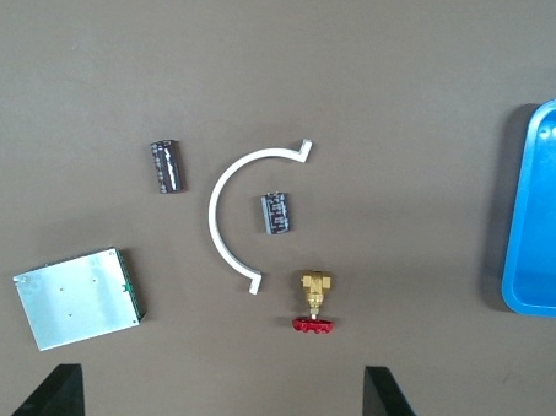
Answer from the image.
Q1. Looking at this photo, what's the depth of the spot at (478, 134)?
A1. 603mm

Q2. Is the separation between the spot at (253, 336) and the camera under 800mm?
A2. yes

Q3. Estimate depth: the spot at (228, 139).
A3. 584mm

Q4. If you measured straight from the spot at (478, 134) to the spot at (237, 341) with a ruler, what would you get?
A4. 401mm

Q5. Report the depth value at the spot at (263, 241).
A5. 601mm

Q6. How far is the spot at (357, 179) from me, looking through this camera?
A6. 600mm

